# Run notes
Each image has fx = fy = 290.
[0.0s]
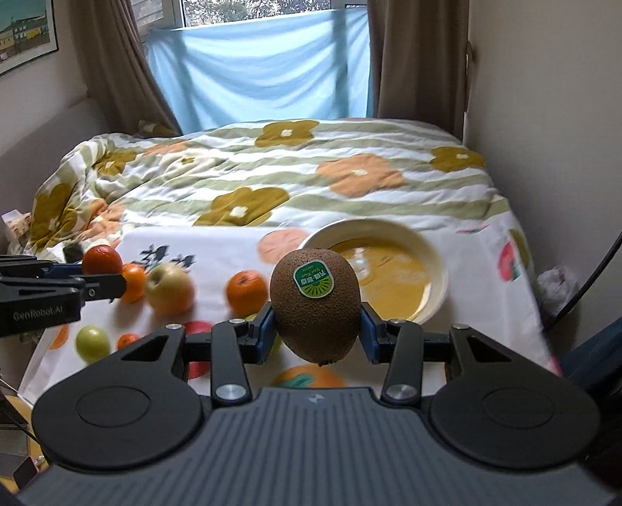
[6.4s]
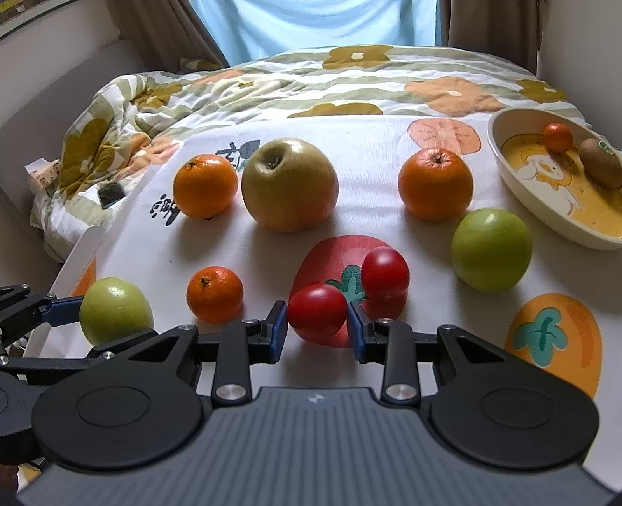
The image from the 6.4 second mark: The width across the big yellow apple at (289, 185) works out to 0.071 m.
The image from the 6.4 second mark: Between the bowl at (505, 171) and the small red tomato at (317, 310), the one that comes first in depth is the small red tomato.
